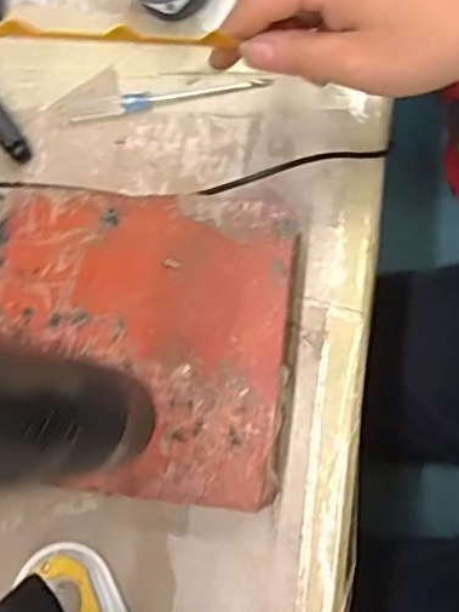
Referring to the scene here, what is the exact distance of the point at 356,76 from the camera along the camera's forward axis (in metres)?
0.252

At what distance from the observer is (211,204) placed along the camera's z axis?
0.318 meters

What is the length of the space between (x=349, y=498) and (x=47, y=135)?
25.0 centimetres

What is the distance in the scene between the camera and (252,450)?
0.960 ft

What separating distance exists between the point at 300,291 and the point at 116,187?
0.385 feet

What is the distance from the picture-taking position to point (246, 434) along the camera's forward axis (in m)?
0.295

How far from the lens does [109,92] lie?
38.1cm

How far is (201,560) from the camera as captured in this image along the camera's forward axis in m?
0.330

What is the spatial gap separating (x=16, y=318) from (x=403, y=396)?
0.316m

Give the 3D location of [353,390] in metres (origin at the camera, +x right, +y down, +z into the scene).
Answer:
(0.059, 0.037, 0.330)

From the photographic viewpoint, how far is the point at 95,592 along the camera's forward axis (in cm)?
33.3

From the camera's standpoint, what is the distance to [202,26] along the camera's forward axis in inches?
15.08

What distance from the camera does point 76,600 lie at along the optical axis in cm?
33.7

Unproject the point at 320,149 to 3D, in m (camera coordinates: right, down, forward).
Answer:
(0.049, -0.084, 0.352)

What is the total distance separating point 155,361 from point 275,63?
0.453 ft

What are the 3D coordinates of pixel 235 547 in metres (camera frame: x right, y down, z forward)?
(0.005, 0.102, 0.328)
